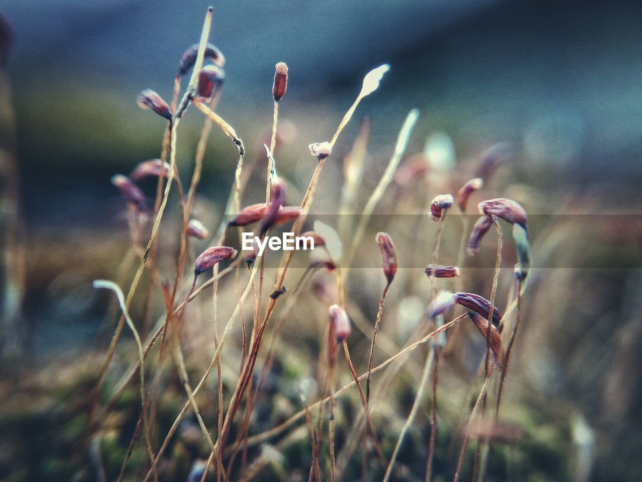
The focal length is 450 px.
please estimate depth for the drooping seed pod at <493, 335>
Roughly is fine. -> 17 mm
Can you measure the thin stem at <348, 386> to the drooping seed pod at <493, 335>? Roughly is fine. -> 6 mm
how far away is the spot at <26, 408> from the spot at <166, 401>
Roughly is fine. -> 8 mm
